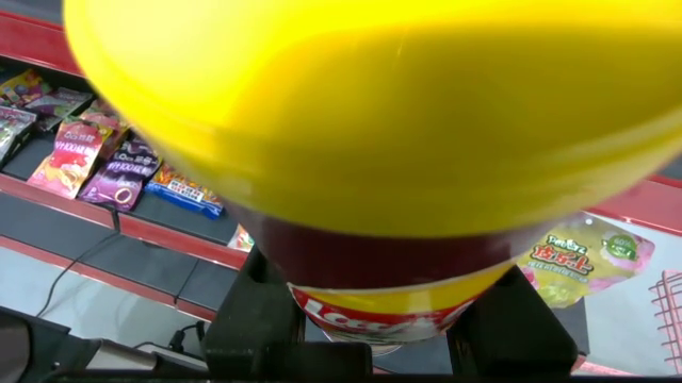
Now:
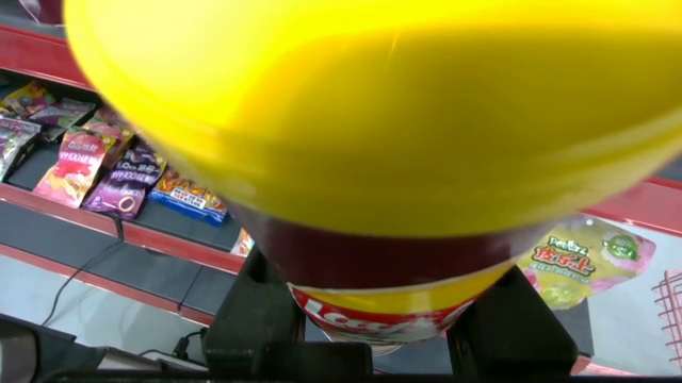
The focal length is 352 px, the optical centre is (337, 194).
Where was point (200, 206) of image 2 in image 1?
[198, 199]
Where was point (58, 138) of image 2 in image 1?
[53, 128]
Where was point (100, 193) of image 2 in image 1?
[96, 184]
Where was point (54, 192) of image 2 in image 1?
[50, 182]
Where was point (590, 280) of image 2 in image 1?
[588, 279]
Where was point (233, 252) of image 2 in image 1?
[230, 246]
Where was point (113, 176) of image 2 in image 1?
[110, 167]
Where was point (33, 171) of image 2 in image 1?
[28, 161]
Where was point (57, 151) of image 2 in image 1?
[52, 141]
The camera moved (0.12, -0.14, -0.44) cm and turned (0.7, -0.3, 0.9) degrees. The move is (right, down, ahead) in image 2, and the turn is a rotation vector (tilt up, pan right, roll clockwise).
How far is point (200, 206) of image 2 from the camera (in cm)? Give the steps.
In image 1: (198, 199)
Lens distortion: small
With the camera's turn undone = (198, 199) rotated by (-0.7, 0.3, -0.9) degrees = (200, 205)
Shift in y = 205 - 206 = -1 px, too small to triangulate
Depth by eye ≈ 66.4 cm
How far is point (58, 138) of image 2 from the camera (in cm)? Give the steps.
In image 1: (53, 128)
Lens distortion: small
With the camera's turn undone = (53, 128) rotated by (-0.7, 0.3, -0.9) degrees = (56, 137)
Shift in x = 56 - 58 = -2 px, too small to triangulate
Depth by eye ≈ 78.2 cm
